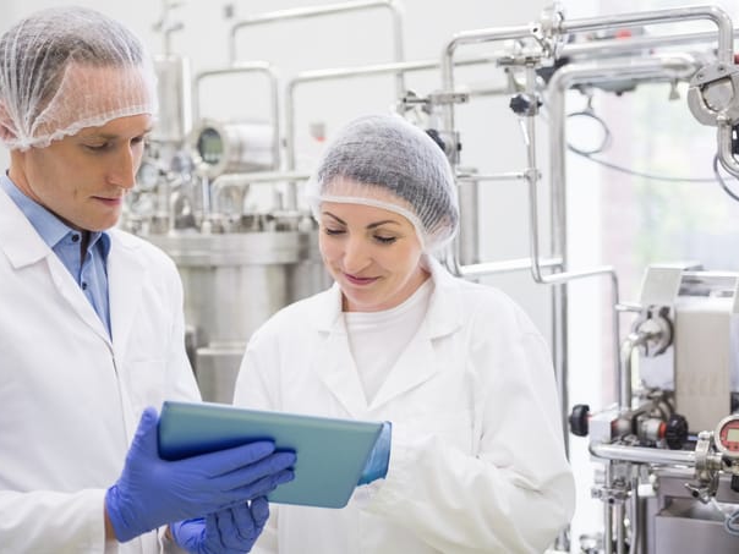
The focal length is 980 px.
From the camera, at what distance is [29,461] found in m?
1.22

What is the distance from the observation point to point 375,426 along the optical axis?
104 centimetres

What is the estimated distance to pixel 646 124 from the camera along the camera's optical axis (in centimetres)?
417

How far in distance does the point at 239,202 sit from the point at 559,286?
1102 mm

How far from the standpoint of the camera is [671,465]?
159cm

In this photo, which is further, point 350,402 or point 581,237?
point 581,237

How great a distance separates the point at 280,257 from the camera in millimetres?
2670

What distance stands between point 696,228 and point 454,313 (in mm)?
2975

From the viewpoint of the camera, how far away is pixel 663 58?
2.06 metres

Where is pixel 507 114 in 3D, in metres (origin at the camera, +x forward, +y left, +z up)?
(3.08, -0.43, 0.51)

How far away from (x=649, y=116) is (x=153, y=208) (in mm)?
2270

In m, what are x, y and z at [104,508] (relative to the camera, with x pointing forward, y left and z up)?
(1.18, 0.32, -0.28)

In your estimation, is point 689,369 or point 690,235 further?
point 690,235

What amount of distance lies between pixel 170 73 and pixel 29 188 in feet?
5.43

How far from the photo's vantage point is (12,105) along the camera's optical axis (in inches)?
49.1

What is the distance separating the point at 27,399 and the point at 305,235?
153 cm

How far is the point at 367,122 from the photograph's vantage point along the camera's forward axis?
1.43 m

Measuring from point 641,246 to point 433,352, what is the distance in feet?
10.4

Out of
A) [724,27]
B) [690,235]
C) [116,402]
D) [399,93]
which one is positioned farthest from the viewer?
[690,235]

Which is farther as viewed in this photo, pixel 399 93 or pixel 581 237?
pixel 581 237

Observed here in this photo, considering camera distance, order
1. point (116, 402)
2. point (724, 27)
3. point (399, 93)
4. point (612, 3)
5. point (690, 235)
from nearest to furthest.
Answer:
point (116, 402), point (724, 27), point (399, 93), point (612, 3), point (690, 235)

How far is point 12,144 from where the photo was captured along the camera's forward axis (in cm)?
126

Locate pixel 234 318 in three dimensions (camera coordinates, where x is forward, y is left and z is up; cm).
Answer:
(270, 37, -11)
